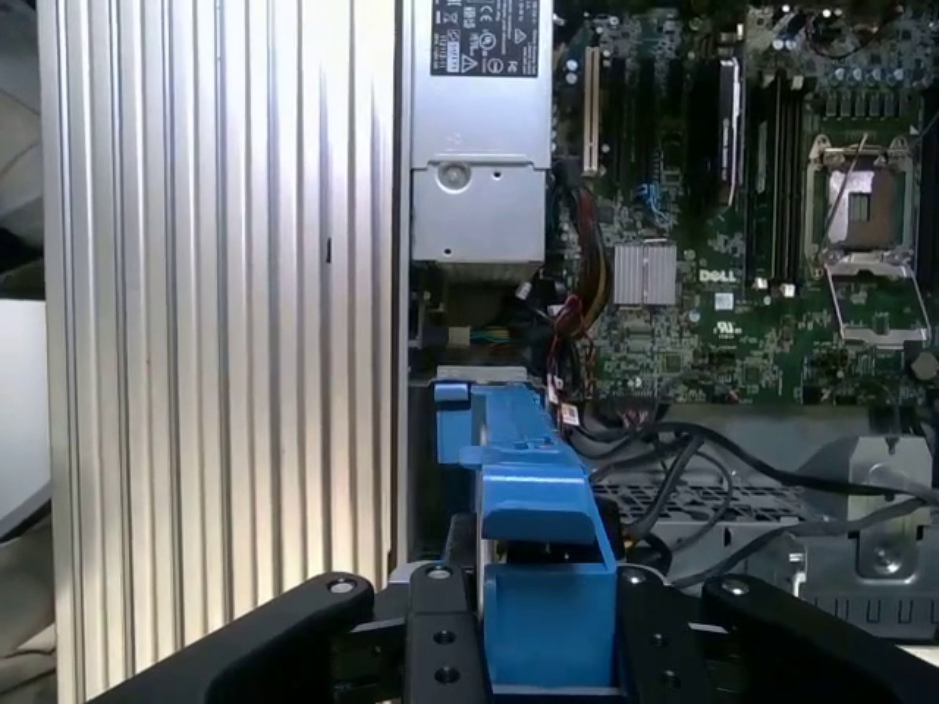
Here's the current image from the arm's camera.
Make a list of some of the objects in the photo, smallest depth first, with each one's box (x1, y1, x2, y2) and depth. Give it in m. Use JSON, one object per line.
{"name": "black cable", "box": [673, 499, 926, 590], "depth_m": 0.305}
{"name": "black cable", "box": [672, 450, 737, 553], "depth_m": 0.342}
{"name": "black cable", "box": [626, 532, 673, 575], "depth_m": 0.345}
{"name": "black cable", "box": [549, 337, 584, 399], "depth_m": 0.367}
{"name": "green computer motherboard", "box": [555, 6, 939, 405], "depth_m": 0.394}
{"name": "silver ribbed metal panel", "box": [613, 242, 678, 307], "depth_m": 0.411}
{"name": "black cable", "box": [578, 405, 635, 444], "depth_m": 0.417}
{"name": "black cable", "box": [574, 428, 640, 461], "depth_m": 0.428}
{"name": "black cable", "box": [590, 440, 687, 485], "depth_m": 0.428}
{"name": "black cable", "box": [644, 421, 939, 505], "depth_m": 0.429}
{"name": "silver ribbed metal panel", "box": [40, 0, 399, 703], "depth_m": 0.436}
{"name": "black cable", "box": [0, 502, 51, 544], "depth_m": 0.491}

